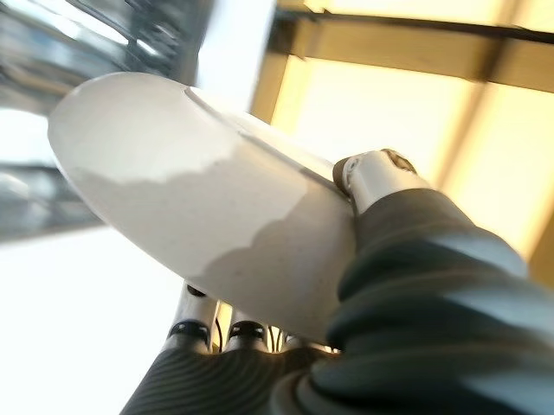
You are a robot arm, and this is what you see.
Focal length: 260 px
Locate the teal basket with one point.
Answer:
I don't see the teal basket anywhere in the frame.
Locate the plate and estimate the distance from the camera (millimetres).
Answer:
[199, 189], 81 millimetres
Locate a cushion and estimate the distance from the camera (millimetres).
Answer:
I can't tell, because I don't see any cushion.
